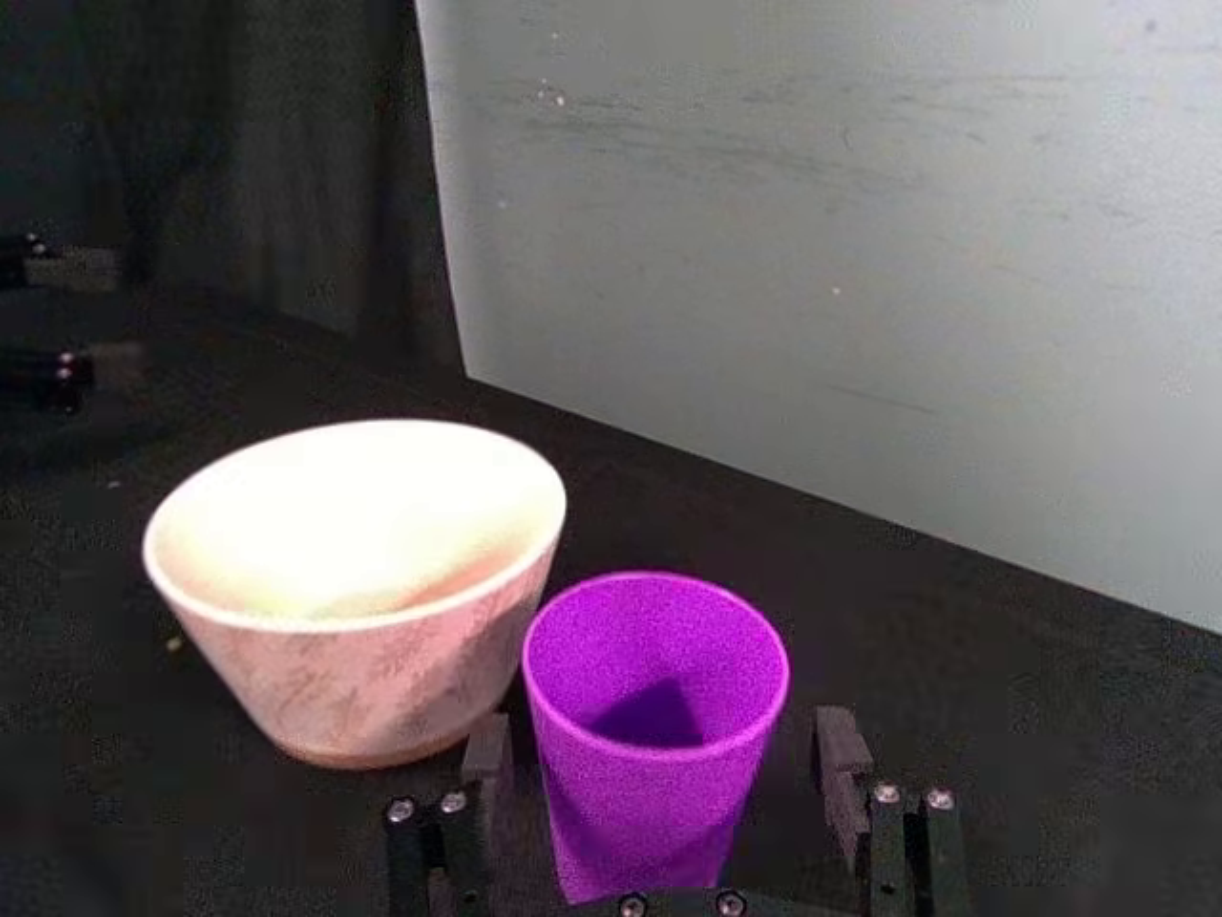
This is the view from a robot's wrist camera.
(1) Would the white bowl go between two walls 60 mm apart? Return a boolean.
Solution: False
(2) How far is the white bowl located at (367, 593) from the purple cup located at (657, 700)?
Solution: That's roughly 148 mm.
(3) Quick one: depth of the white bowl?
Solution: About 312 mm from the camera.
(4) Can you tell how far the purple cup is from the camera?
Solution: Somewhere near 220 mm.
